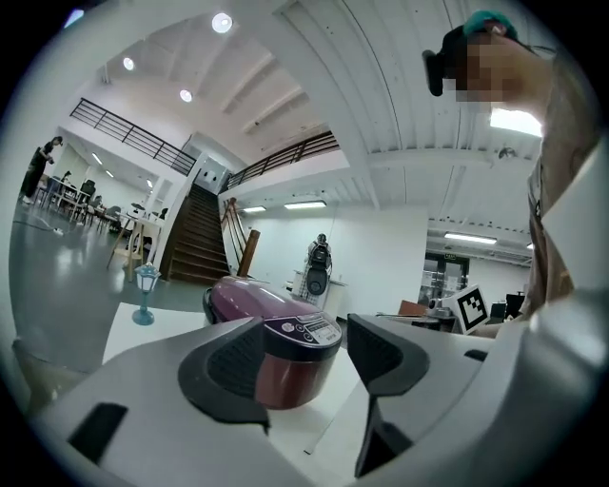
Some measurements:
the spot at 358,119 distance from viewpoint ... 1.298 meters.
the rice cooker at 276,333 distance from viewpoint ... 0.198 meters.
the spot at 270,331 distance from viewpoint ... 0.199 meters.
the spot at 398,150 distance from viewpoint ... 1.505 meters.
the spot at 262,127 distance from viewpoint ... 5.305 meters.
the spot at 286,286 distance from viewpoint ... 3.024 meters.
